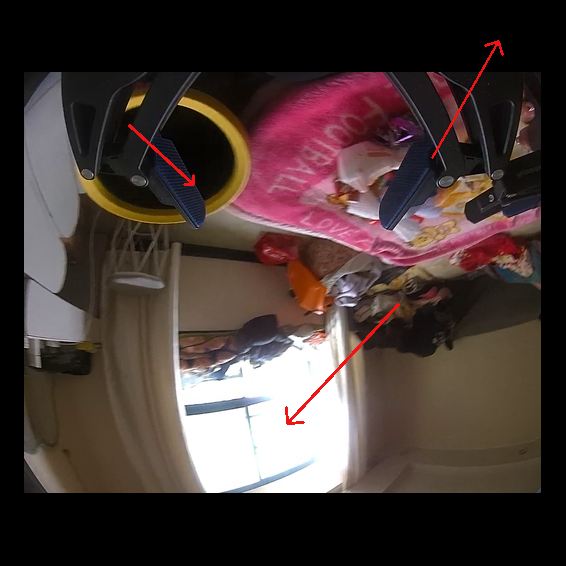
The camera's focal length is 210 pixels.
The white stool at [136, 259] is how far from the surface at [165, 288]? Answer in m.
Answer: The vector from the surface at [165, 288] to the white stool at [136, 259] has a length of 0.29 metres.
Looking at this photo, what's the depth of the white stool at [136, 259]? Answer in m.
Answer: The distance from the camera to the white stool at [136, 259] is 0.87 metres.
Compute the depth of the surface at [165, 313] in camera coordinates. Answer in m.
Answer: Along the camera's viewing axis, the surface at [165, 313] is 1.10 metres out.
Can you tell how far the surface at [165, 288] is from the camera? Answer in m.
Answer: From the viewpoint of this photo, the surface at [165, 288] is 1.12 metres away.
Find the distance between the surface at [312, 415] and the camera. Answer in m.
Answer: In camera coordinates, the surface at [312, 415] has a depth of 2.44 metres.
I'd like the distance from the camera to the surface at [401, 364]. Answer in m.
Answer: The range from the camera to the surface at [401, 364] is 2.27 metres.
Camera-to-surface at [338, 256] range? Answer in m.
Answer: The surface at [338, 256] appears at a camera distance of 1.53 metres.
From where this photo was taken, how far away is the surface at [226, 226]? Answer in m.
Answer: The picture puts the surface at [226, 226] at a depth of 1.37 metres.
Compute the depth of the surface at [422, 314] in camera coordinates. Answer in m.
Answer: The surface at [422, 314] has a depth from the camera of 1.50 metres.
